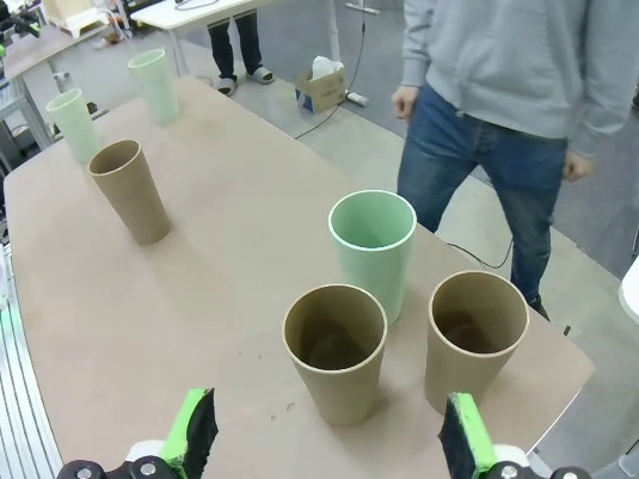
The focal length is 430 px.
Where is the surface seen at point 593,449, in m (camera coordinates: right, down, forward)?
(0.925, 0.678, 1.100)

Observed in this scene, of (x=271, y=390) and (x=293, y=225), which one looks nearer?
(x=271, y=390)

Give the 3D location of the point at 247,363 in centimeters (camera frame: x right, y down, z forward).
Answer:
(-8.8, 15.3, 51.0)

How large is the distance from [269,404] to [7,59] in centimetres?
282.4

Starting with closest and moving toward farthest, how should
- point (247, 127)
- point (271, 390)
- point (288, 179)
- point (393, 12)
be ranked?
point (271, 390) < point (288, 179) < point (247, 127) < point (393, 12)

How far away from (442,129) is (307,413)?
0.668m

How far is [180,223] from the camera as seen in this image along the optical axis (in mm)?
703

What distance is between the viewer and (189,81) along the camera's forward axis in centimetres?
111.6

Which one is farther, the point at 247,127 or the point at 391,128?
the point at 391,128

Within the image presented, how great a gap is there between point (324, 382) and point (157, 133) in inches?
31.71

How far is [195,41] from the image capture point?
13.192 ft

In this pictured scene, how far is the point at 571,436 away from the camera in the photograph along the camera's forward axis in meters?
1.151

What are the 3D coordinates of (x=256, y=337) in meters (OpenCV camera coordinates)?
(-0.081, 0.125, 0.535)

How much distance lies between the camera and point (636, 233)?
1.719 meters

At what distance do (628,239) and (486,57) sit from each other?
1.606 m

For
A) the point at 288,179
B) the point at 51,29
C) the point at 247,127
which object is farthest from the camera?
the point at 51,29

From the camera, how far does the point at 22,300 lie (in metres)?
0.626

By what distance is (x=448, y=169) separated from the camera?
0.954 m

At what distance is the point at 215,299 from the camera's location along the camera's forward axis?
585mm

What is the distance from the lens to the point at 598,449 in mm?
1096

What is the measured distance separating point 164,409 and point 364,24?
407.9 centimetres

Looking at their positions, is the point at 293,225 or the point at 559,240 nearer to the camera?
the point at 293,225

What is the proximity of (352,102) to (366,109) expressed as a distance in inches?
5.52
